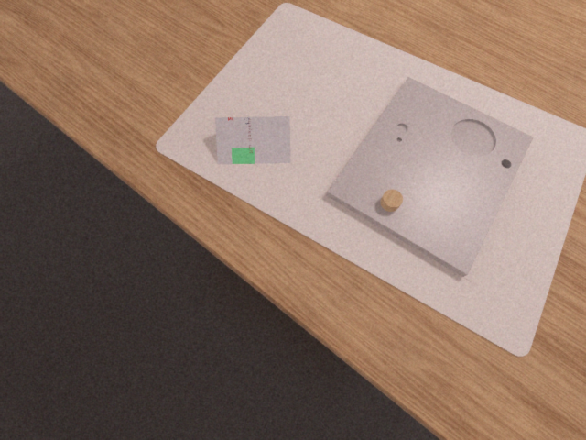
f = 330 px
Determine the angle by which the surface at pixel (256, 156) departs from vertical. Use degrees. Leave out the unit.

59

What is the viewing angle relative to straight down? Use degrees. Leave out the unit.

22

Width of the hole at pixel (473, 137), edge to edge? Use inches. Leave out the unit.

2.1

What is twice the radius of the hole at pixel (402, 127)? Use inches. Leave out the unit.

0.5

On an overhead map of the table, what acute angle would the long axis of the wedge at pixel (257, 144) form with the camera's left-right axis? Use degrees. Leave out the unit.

1

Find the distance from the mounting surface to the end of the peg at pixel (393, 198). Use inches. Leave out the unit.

0.5

